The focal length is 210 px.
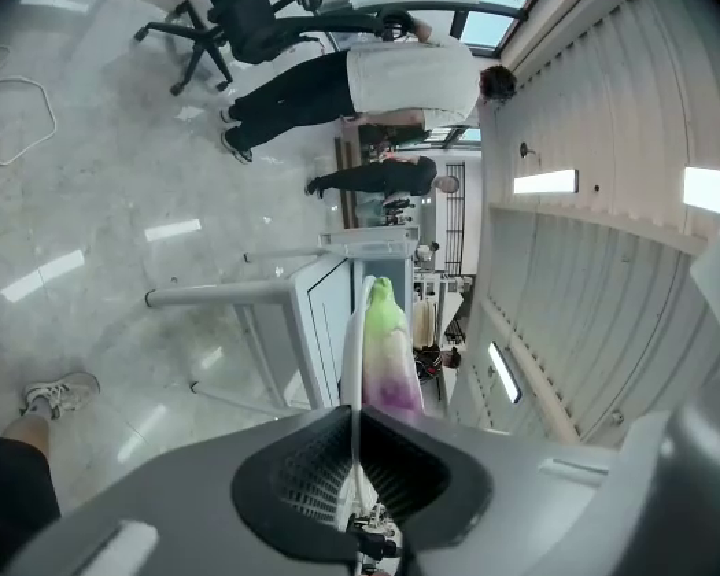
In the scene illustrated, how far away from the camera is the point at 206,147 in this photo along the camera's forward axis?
88.1 centimetres

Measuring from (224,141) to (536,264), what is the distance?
345.4cm

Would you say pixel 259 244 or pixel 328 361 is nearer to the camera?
pixel 328 361

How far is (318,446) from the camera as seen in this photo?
0.230ft

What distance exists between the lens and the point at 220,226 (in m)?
1.039

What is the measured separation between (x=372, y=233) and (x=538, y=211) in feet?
9.013

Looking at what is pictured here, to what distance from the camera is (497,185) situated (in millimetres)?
3154

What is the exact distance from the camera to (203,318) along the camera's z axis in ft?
2.984

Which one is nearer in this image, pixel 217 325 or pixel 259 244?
pixel 217 325

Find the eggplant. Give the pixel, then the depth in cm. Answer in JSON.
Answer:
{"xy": [388, 351], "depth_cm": 11.7}

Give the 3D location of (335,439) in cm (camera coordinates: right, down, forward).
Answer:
(-1.2, 7.1, 8.1)

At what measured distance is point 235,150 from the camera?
107.8 cm

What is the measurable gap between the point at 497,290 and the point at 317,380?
4.052m

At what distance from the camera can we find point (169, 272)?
741mm

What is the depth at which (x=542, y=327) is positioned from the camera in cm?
212.0

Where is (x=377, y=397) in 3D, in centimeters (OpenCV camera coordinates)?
(1.0, 6.2, 10.8)

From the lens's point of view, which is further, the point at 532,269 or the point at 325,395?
the point at 532,269

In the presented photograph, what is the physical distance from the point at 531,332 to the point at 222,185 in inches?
143.56
